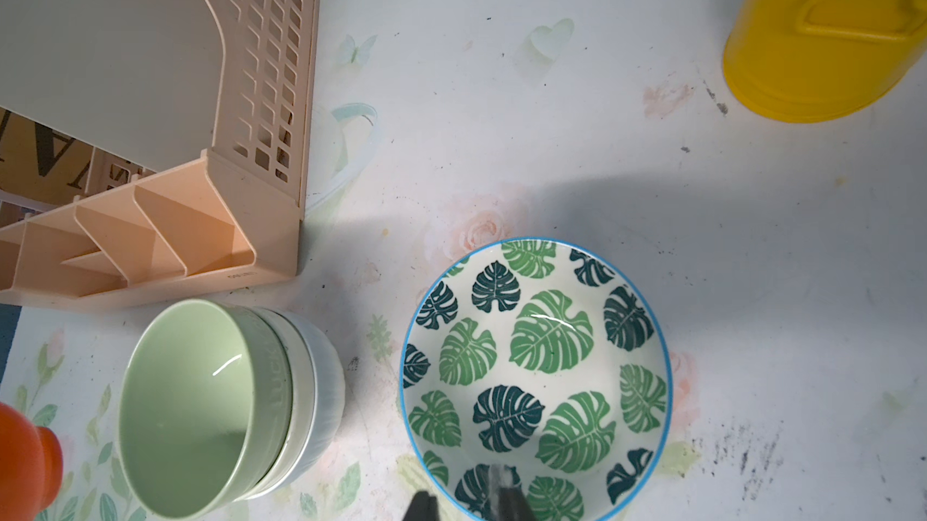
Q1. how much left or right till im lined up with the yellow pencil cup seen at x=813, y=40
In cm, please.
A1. 17.1 cm right

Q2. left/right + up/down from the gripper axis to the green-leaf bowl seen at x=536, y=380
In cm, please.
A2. 4.4 cm right and 4.9 cm down

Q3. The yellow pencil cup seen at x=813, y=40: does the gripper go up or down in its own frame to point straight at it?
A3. Up

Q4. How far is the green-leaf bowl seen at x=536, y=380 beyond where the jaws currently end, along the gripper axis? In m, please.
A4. 0.108 m

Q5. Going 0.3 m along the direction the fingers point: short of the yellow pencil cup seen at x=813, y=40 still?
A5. No

